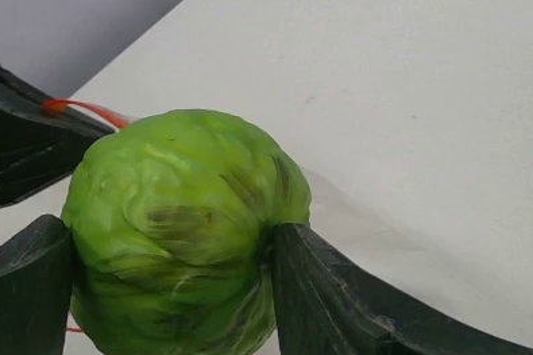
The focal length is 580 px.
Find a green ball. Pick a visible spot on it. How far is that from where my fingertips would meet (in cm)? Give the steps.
Where the fingertips would meet: at (173, 231), depth ≈ 14.9 cm
Green ball: at (185, 244), depth ≈ 12.8 cm
Ahead = object depth - fingertip depth = 12.8 - 14.9 = -2.1 cm
Right of the fingertips ≈ 0.3 cm
Down from the fingertips ≈ 0.0 cm
Distance = sqrt(ahead^2 + right^2 + down^2) = sqrt((-2.1)^2 + 0.3^2 + 0.0^2) = 2.1 cm
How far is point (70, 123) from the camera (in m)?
0.326
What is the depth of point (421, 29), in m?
0.588
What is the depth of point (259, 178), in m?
0.138
